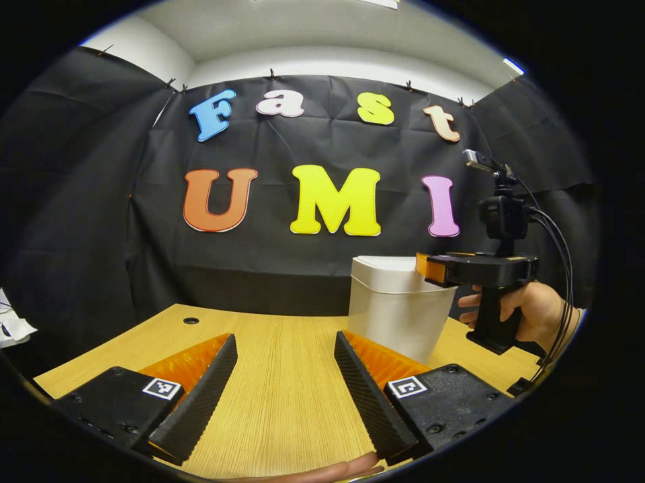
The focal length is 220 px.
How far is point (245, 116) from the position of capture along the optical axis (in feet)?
2.40

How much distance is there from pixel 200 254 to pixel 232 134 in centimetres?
56.7

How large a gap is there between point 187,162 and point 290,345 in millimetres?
837

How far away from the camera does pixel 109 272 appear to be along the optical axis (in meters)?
0.48

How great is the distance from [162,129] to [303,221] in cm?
82.5

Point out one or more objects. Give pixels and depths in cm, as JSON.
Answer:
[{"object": "desk", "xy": [278, 396], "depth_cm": 27.8}]

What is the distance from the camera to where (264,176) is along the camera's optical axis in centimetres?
73.5

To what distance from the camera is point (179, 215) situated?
2.168ft

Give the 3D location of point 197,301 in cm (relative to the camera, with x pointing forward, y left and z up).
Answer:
(66.9, 45.5, -25.5)

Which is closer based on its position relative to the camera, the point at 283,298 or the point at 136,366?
the point at 136,366

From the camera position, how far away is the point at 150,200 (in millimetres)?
622

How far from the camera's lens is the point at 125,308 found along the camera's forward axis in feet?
1.75

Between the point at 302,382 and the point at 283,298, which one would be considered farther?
the point at 283,298

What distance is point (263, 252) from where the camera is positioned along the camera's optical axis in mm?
715

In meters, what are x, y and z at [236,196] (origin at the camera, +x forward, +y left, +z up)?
(0.714, 0.304, 0.186)

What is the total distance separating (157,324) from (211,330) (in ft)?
0.59

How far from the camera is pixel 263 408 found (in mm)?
235
